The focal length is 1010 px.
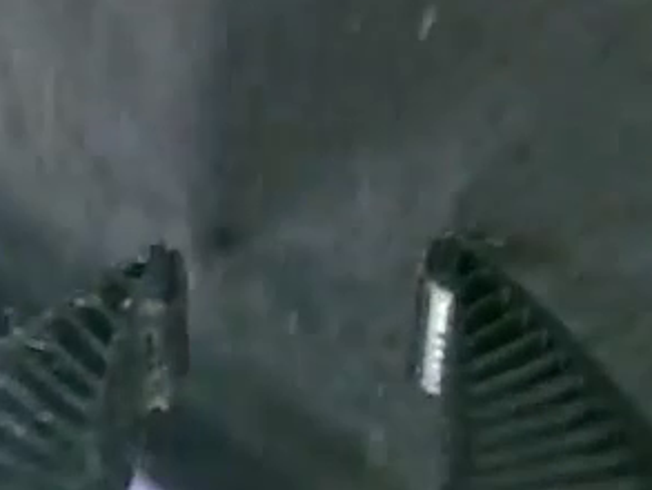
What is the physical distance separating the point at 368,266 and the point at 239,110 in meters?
0.03

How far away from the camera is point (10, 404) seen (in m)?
0.10

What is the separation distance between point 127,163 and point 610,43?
6.1 centimetres

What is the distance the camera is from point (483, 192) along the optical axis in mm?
130

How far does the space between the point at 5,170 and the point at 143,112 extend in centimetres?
2.1

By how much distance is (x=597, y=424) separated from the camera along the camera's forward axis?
0.330 ft

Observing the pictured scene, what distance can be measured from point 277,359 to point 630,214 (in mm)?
52

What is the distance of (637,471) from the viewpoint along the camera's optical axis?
0.10 m

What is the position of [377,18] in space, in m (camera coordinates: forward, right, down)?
(0.118, 0.006, -0.027)

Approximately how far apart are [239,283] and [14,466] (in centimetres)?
4.9

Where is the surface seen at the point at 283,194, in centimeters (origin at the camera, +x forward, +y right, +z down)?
(13.1, -0.5, -0.6)

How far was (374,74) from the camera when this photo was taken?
4.78 inches

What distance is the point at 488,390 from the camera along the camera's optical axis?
0.345 feet

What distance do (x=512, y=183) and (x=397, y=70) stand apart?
22 millimetres

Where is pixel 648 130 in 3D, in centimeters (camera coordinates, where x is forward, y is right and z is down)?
(12.5, 3.9, -1.4)

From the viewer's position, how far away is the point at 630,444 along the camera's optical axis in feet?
0.32

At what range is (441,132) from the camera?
0.412 ft

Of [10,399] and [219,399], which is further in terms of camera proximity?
[219,399]

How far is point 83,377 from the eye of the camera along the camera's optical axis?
0.349ft

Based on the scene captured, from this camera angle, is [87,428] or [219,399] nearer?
[87,428]
